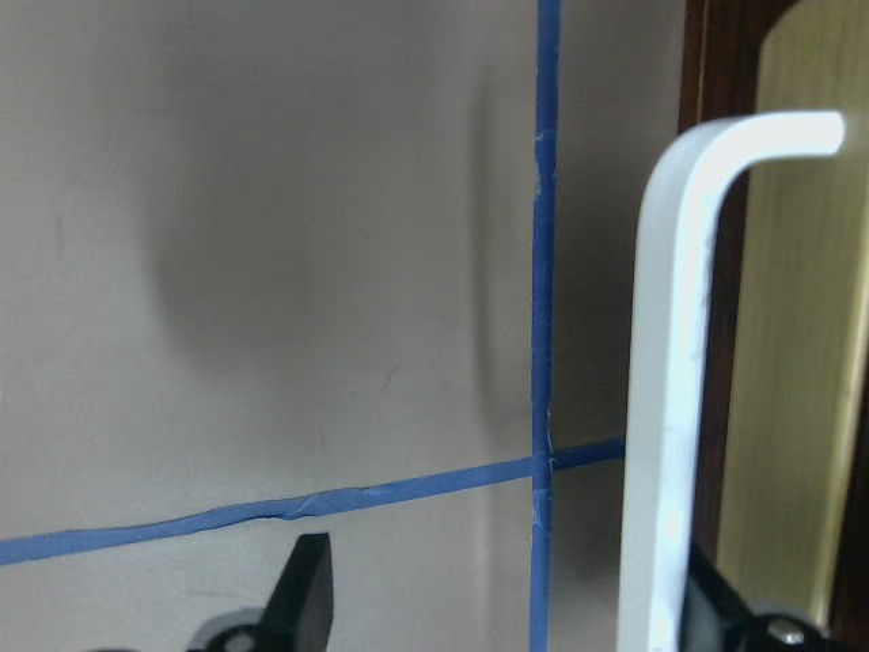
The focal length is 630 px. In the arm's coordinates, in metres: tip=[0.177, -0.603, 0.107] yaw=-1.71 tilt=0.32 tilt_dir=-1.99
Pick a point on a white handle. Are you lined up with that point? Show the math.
White handle: pixel (664, 408)
Spot straight below the gripper: (388, 415)
Error right in the image ≈ 0.029 m
Error up in the image ≈ 0.044 m
Image right, in the arm's axes = (cos(yaw), sin(yaw)) = (cos(-1.71), sin(-1.71)) = (-0.139, -0.990)
Image up, in the arm's axes = (-sin(yaw), cos(yaw)) = (0.990, -0.139)
Move = error right × image right + error up × image up = 0.029 × (-0.139, -0.990) + 0.044 × (0.990, -0.139) = (0.040, -0.035) m
Target = tip + move = (0.177, -0.603) + (0.040, -0.035) = (0.217, -0.638) m
Length of the move = √(0.040² + (-0.035)²) = 0.053 m
Lined up (within 0.02 m)? 0.053 ≥ 0.02, so no
